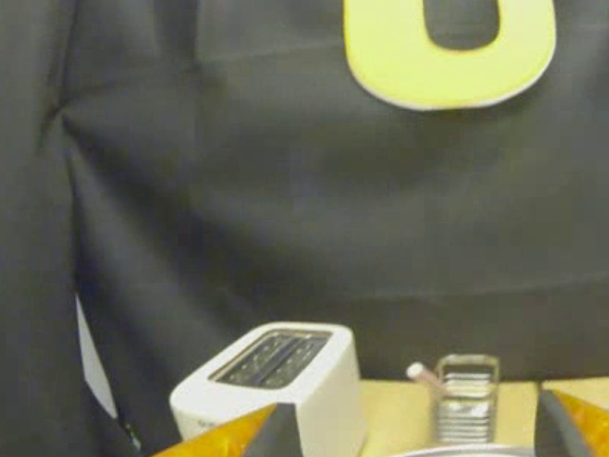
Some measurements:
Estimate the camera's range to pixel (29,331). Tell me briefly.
Looks like 26.2 inches.
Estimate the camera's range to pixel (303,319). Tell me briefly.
Looks like 29.2 inches.
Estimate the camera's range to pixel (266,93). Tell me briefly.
Looks like 27.2 inches.
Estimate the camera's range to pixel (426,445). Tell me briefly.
Looks like 21.0 inches.
